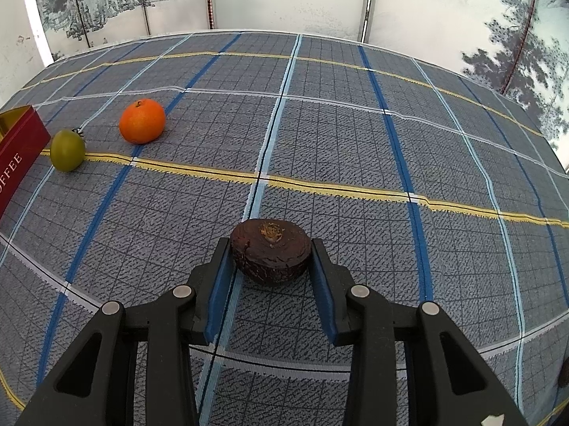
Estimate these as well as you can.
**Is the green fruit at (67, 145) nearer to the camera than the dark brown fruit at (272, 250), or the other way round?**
That would be the dark brown fruit.

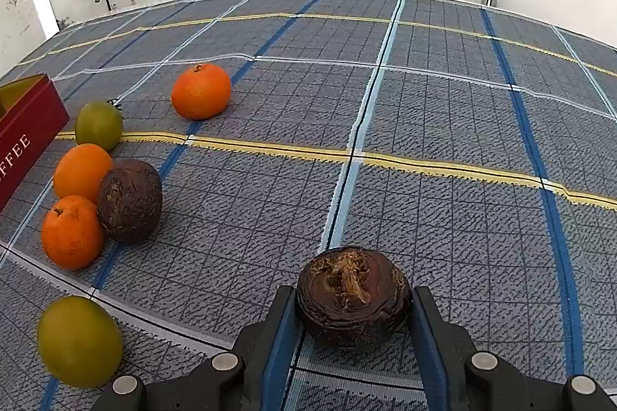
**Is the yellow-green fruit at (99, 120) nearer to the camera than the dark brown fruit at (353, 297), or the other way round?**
That would be the dark brown fruit.

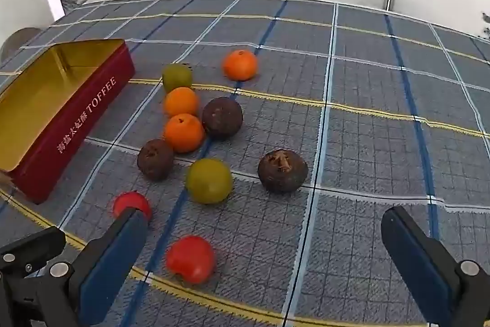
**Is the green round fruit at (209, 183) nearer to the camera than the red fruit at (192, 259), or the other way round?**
That would be the red fruit.

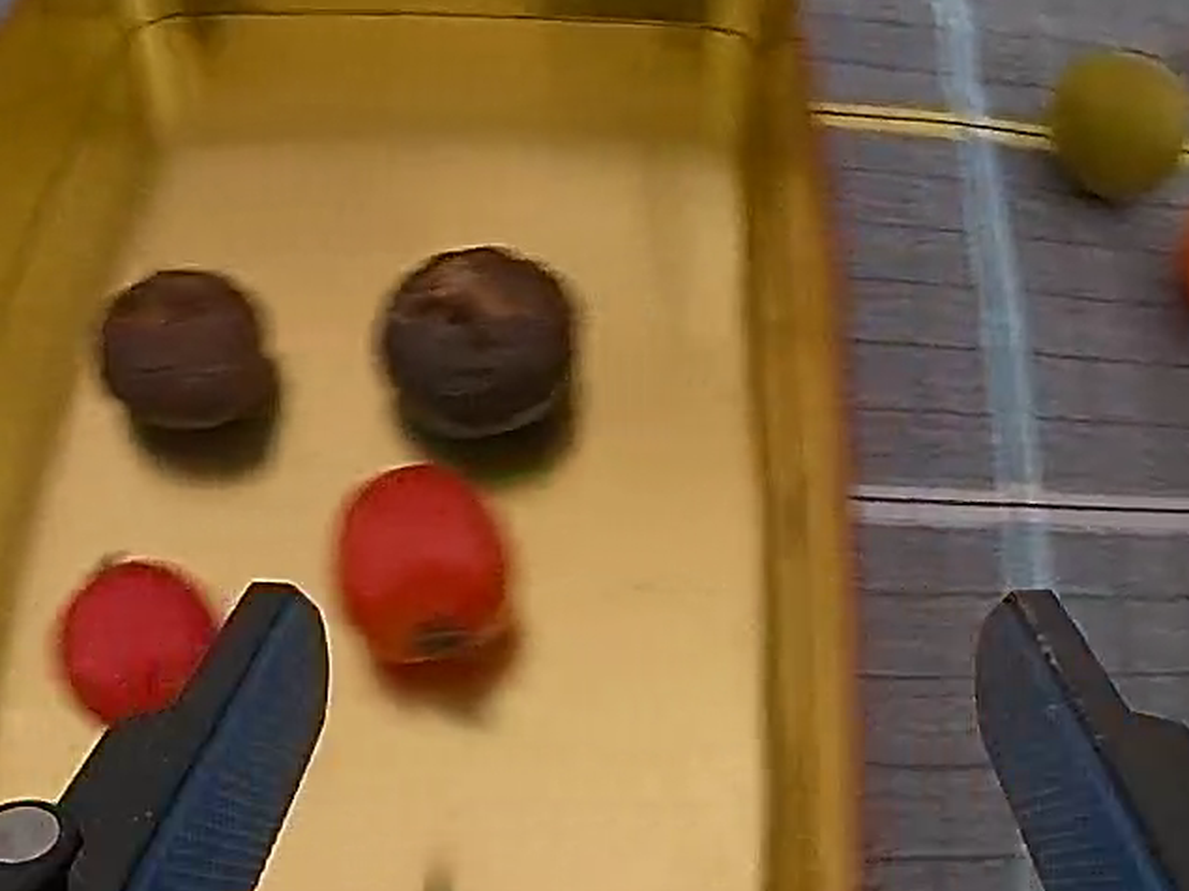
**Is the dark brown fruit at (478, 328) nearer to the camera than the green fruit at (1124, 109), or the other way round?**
That would be the dark brown fruit.

